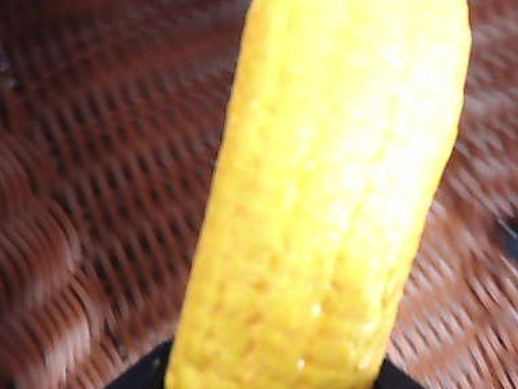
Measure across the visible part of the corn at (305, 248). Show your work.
Physical span ≈ 3.7 cm
Opposite edges: (204, 226), (408, 272)
Span in pixels = √((408 − 204)² + (272 − 226)²) = 209 px
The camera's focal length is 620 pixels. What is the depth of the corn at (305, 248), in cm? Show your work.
Distance from the camera = focal length × physical span / span in pixels = 620 × 3.7 / 209 = 11.0 cm
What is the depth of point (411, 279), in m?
0.235
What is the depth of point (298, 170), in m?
0.102
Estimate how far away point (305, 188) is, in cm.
10.3
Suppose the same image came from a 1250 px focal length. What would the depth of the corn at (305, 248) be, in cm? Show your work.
Distance from the camera = focal length × physical span / span in pixels = 1250 × 3.7 / 209 = 22.1 cm
